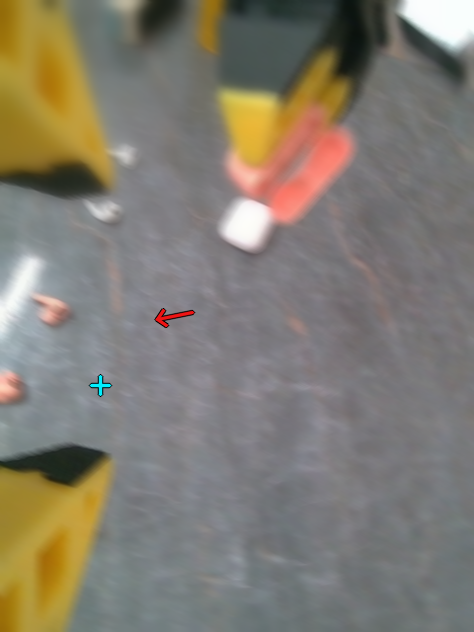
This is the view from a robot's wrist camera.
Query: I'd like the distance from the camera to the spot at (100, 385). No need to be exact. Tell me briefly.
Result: Estimated at 311 millimetres.
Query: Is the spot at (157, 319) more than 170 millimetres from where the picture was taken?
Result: yes
